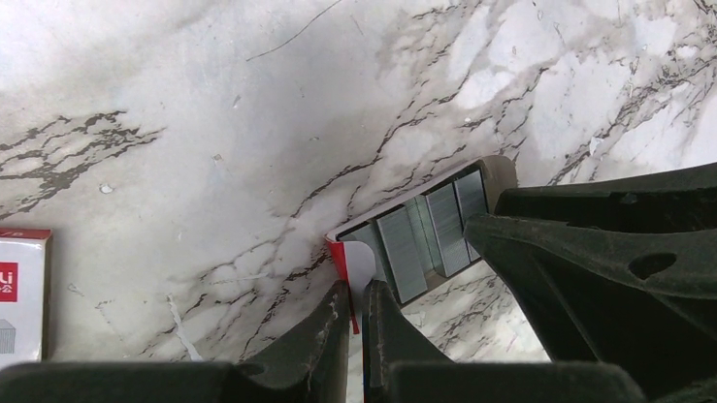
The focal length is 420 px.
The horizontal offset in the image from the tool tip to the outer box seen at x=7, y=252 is 80 mm left.
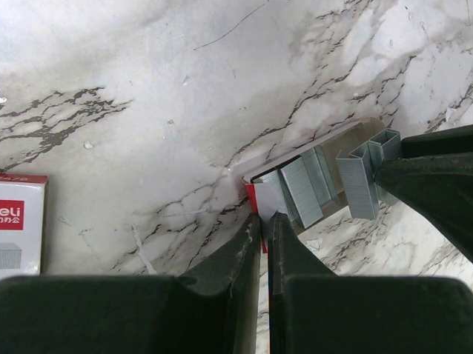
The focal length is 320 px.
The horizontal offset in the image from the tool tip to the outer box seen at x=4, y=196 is 79 mm left.
